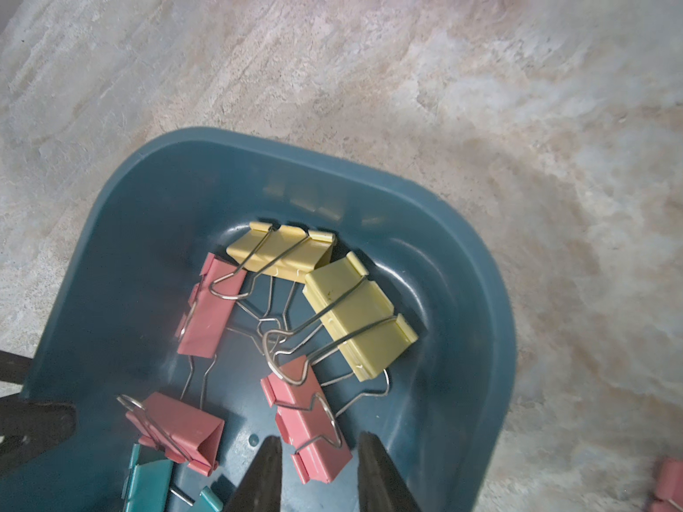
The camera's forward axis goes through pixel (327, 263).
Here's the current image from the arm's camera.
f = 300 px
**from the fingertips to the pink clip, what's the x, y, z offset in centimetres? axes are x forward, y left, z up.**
(3.6, 0.6, -1.3)

